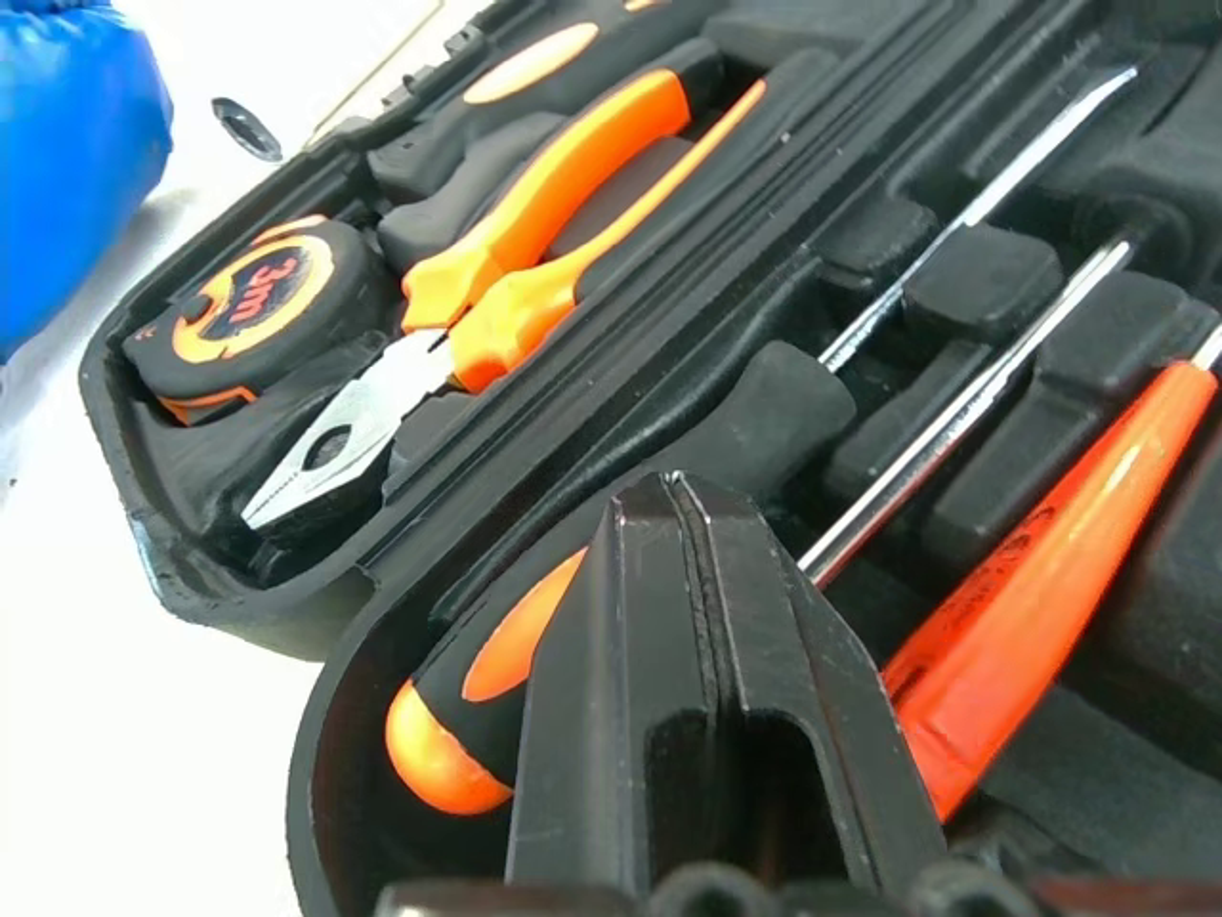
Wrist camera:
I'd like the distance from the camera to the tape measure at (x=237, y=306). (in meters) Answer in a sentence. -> Looking through the camera, the tape measure at (x=237, y=306) is about 0.159 m away.
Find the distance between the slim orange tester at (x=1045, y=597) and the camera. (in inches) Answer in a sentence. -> Along the camera's viewing axis, the slim orange tester at (x=1045, y=597) is 2.9 in out.
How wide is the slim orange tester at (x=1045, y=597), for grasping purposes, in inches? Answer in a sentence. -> Measured across, the slim orange tester at (x=1045, y=597) comes to 0.4 in.
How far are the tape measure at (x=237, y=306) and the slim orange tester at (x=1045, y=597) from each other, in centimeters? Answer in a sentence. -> The distance from the tape measure at (x=237, y=306) to the slim orange tester at (x=1045, y=597) is 15.7 cm.
